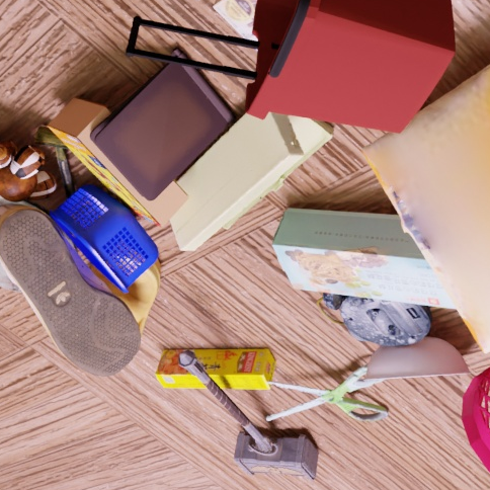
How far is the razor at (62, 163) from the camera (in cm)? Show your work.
Edges: (37, 127), (74, 191)
Real size across the line of sight: about 7.8 cm
Size in the image = sqrt((74 - 37)^2 + (191 - 127)^2) = 74 px
Focal length: about 930 px
Depth = focal length * real size / size in the image = 930 * 7.8 / 74 = 98.0 cm
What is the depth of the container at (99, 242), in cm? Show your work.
Edges: (69, 196), (146, 271)
Real size across the line of sight: about 11.3 cm
Size in the image = sqrt((146 - 69)^2 + (271 - 196)^2) = 107 px
Depth = focal length * real size / size in the image = 930 * 11.3 / 107 = 98.2 cm
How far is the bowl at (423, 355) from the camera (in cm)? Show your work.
Edges: (364, 375), (468, 368)
Real size across the line of sight: about 11.0 cm
Size in the image = sqrt((468 - 364)^2 + (375 - 368)^2) = 104 px
Depth = focal length * real size / size in the image = 930 * 11.0 / 104 = 98.4 cm
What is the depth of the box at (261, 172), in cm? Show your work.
Edges: (180, 250), (318, 121)
Real size across the line of sight: about 18.0 cm
Size in the image = sqrt((318 - 180)^2 + (250 - 121)^2) = 189 px
Depth = focal length * real size / size in the image = 930 * 18.0 / 189 = 88.6 cm
